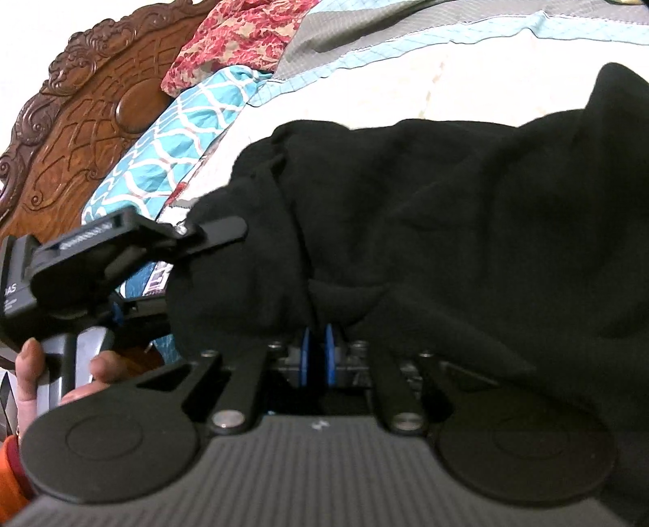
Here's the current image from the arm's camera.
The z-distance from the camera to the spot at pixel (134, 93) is 28 inches.
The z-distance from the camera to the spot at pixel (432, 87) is 9 inches.
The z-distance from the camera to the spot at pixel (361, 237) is 6 inches.
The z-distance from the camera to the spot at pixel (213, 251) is 6 inches.
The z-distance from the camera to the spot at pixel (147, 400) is 2 inches.
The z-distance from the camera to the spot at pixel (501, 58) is 8 inches.
